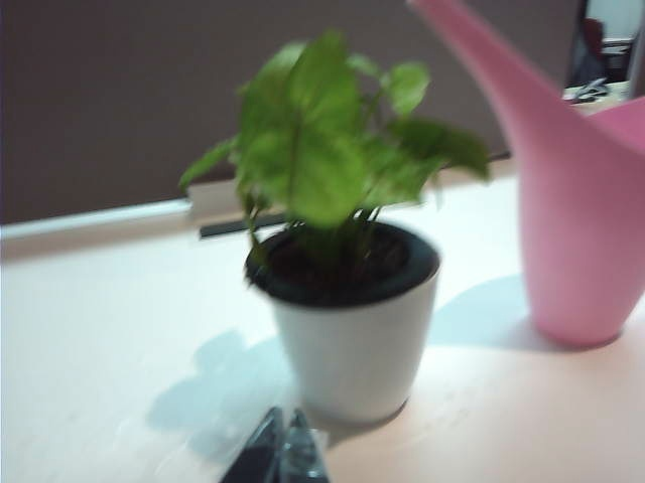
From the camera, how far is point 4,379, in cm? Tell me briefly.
40.4 centimeters.

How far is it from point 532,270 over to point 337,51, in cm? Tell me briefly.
Roughly 28.3 centimeters in a straight line.

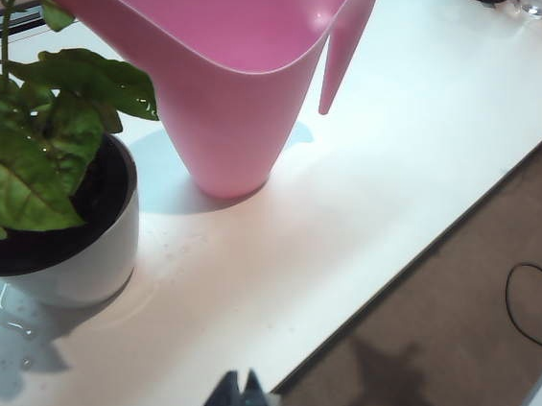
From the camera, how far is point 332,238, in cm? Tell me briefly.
46.8 centimeters.

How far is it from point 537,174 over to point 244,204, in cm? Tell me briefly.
Roughly 121.4 centimeters in a straight line.

